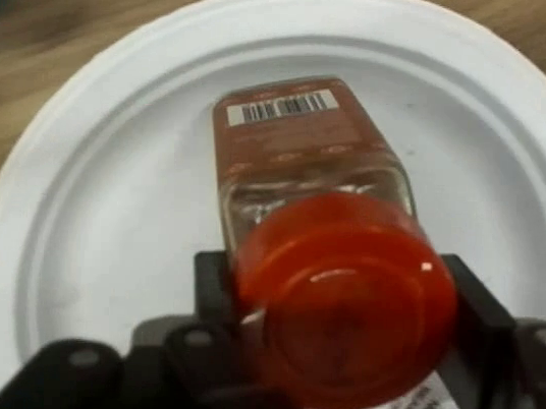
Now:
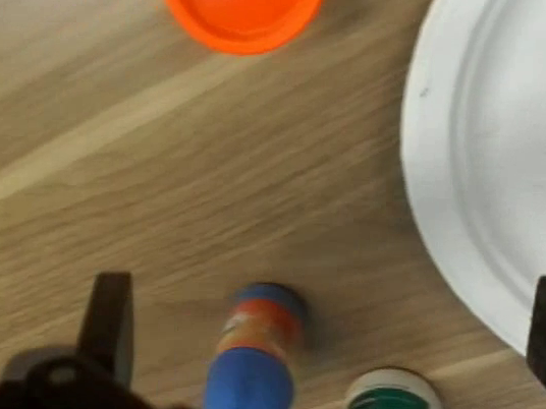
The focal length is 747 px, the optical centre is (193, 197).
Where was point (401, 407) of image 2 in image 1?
out of view
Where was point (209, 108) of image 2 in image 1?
out of view
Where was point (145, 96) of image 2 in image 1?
out of view
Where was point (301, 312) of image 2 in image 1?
out of view
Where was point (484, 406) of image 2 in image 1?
out of view
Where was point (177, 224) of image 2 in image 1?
out of view
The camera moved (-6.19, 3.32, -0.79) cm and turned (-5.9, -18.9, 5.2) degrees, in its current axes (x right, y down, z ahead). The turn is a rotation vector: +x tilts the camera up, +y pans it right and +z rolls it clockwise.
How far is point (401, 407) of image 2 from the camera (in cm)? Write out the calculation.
In image 1: out of view, so can't triangulate
Depth by eye ~ 30.3 cm
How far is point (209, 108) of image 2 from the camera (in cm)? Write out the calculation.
In image 1: out of view, so can't triangulate
Depth by eye ~ 30.3 cm
